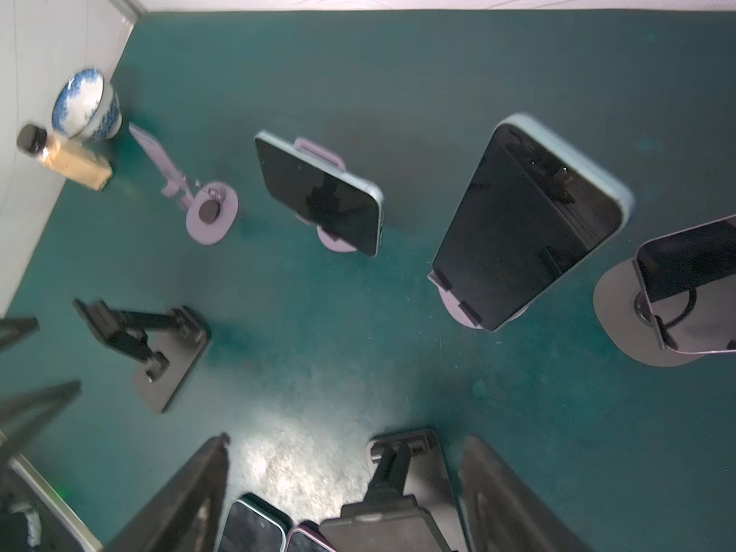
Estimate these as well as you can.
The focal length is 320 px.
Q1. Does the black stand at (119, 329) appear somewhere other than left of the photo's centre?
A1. no

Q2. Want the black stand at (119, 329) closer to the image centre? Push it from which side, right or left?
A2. left

